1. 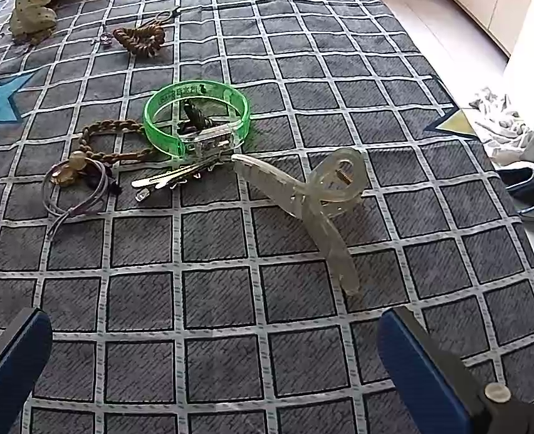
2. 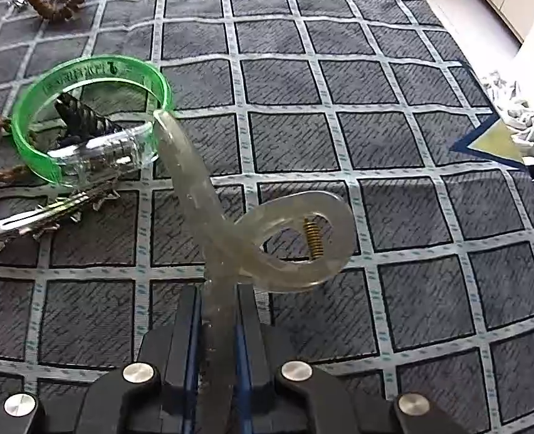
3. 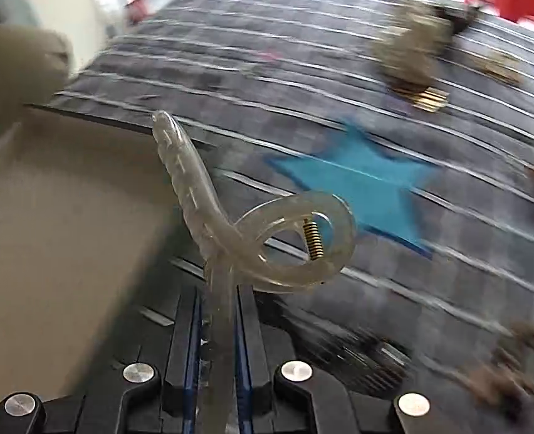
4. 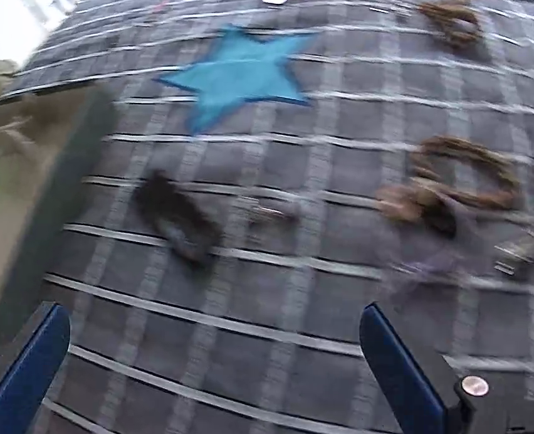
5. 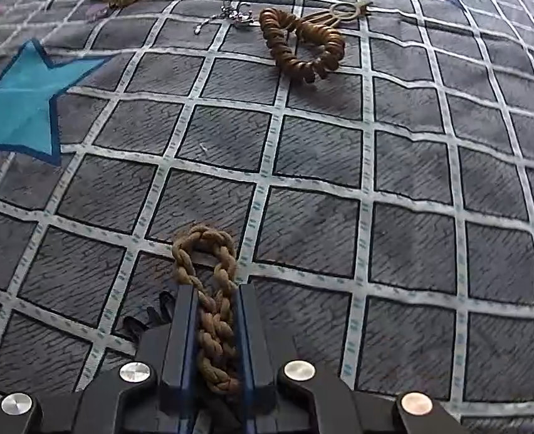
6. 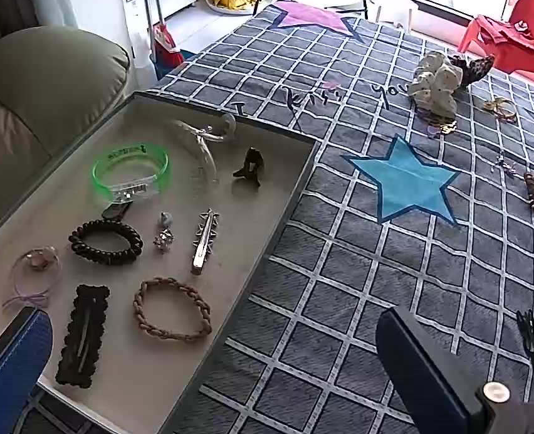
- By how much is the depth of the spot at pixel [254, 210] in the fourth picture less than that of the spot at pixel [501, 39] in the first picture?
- 41.2 in
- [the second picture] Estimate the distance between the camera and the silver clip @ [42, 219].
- approximately 5.3 in
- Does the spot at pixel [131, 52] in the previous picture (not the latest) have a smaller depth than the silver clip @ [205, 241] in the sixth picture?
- yes
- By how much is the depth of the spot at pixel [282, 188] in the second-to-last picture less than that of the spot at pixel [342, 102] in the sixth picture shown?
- 11.7 in
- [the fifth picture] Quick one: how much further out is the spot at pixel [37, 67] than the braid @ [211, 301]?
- approximately 3.0 in
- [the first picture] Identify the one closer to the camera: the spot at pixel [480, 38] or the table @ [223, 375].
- the table @ [223, 375]
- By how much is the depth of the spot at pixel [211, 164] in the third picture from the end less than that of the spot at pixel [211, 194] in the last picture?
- 4.0 in
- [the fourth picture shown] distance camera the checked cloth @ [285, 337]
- approximately 7.2 in
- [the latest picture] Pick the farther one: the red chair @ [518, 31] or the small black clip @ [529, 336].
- the red chair
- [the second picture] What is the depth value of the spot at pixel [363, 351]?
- approximately 5.1 in
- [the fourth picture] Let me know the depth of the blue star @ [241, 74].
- approximately 11.0 in
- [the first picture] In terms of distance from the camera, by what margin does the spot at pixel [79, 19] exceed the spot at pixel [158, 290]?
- approximately 7.0 in
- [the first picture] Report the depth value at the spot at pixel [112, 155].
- approximately 9.8 in
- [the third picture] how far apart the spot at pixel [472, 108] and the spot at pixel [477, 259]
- approximately 6.4 in
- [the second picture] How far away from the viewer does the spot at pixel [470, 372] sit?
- approximately 4.9 in
